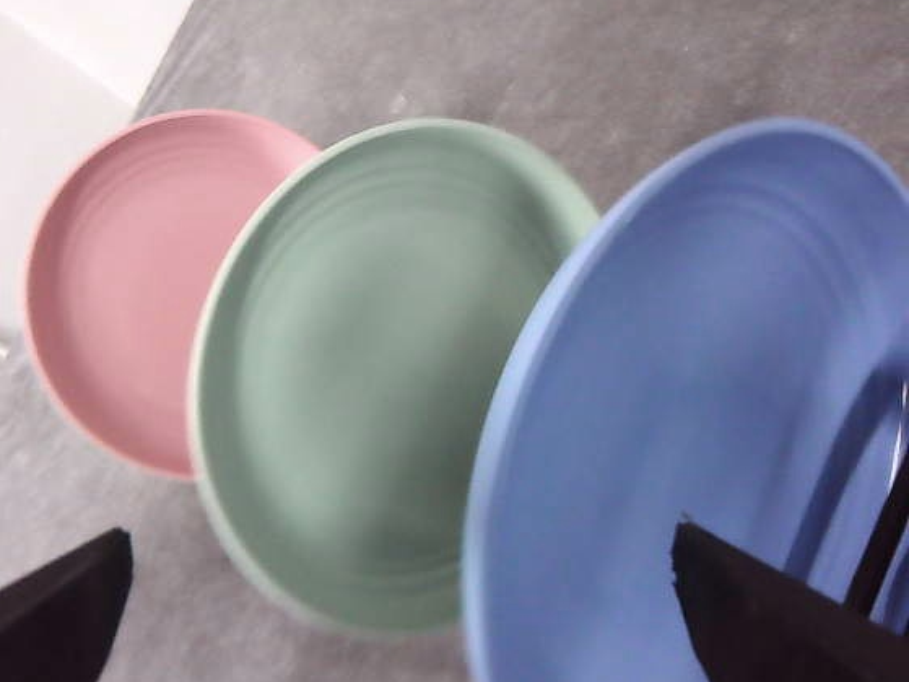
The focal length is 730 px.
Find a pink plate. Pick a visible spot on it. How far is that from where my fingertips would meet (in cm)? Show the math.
Where the fingertips would meet: pixel (407, 549), depth ≈ 12.3 cm
Pink plate: pixel (147, 279), depth ≈ 40.6 cm
Ahead = object depth - fingertip depth = 40.6 - 12.3 = 28.3 cm
Right of the fingertips ≈ -14.2 cm
Down from the fingertips ≈ -8.2 cm
Distance = sqrt(ahead^2 + right^2 + down^2) = sqrt(28.3^2 + (-14.2)^2 + (-8.2)^2) = 32.7 cm
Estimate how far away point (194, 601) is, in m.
0.484
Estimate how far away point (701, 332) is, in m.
0.205
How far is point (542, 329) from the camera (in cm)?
15.6
